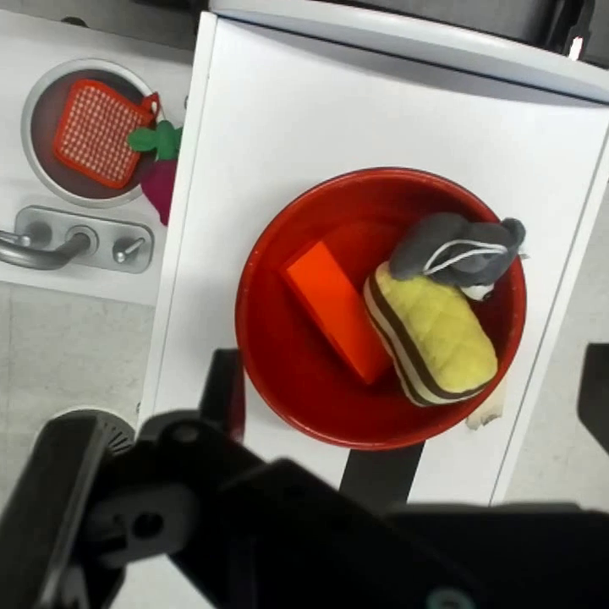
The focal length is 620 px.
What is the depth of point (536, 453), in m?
1.47
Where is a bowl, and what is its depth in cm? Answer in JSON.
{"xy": [304, 373], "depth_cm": 38.9}
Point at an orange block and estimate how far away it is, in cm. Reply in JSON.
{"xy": [334, 309], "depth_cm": 37.1}
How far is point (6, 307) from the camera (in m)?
1.23
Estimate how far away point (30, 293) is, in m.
1.23
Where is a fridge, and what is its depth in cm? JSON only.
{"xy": [271, 111], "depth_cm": 35.7}
